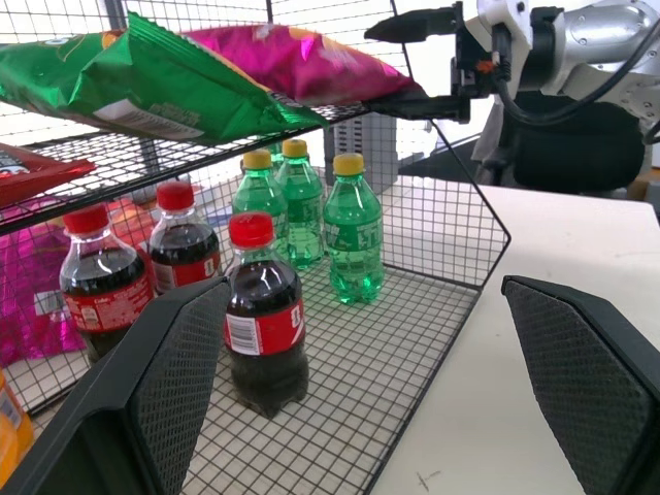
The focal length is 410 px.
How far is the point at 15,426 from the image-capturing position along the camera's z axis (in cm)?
26.0

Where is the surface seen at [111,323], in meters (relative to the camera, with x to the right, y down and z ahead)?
(-0.160, 0.052, 0.295)

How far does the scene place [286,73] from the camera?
256mm

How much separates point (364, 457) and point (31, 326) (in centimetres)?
32.5

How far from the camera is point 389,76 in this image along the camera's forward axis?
29.3 cm

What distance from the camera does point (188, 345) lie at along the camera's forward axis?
75 mm

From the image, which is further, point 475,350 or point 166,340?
point 475,350

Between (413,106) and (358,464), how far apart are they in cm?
26.7

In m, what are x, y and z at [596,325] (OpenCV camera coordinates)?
(0.047, 0.013, 0.071)

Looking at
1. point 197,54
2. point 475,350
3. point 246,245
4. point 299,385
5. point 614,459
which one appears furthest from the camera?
point 475,350

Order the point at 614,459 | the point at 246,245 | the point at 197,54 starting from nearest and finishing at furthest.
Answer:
1. the point at 614,459
2. the point at 197,54
3. the point at 246,245

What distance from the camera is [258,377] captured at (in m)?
0.286

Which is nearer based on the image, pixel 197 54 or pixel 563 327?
pixel 563 327

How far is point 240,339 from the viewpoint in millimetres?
272

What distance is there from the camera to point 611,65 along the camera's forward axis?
29.0 centimetres

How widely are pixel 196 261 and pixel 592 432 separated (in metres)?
0.309

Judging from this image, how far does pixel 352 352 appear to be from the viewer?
14.59 inches

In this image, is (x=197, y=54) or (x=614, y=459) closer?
(x=614, y=459)

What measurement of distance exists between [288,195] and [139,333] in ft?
1.318

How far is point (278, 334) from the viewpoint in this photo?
0.897ft

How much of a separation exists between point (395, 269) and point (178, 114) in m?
0.367

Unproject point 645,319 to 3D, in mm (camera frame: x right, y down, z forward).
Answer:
(314, 66, 394)

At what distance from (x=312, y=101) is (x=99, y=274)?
19.4cm
